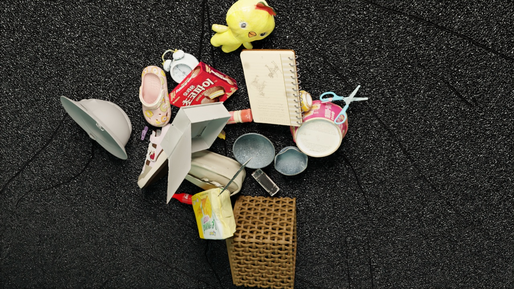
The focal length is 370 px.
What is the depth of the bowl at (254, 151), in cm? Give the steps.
Edges: (232, 150), (275, 150)
True size across the line of sight ≈ 13.9 cm
Size in the image = 275 - 232 = 43 px
Depth = focal length * true size / size in the image = 370 * 13.9 / 43 = 119.6 cm
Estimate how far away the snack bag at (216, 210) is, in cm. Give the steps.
Edges: (209, 189), (219, 239)
True size across the line of sight ≈ 17.0 cm
Size in the image = sqrt((219 - 209)^2 + (239 - 189)^2) = 51 px
Depth = focal length * true size / size in the image = 370 * 17.0 / 51 = 123.3 cm
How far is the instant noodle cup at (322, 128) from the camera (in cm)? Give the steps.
Edges: (341, 107), (301, 151)
True size across the line of sight ≈ 17.9 cm
Size in the image = sqrt((341 - 301)^2 + (151 - 107)^2) = 59 px
Depth = focal length * true size / size in the image = 370 * 17.9 / 59 = 112.3 cm
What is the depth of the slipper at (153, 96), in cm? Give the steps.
Edges: (149, 65), (158, 127)
True size across the line of sight ≈ 19.0 cm
Size in the image = sqrt((158 - 149)^2 + (127 - 65)^2) = 63 px
Depth = focal length * true size / size in the image = 370 * 19.0 / 63 = 111.6 cm
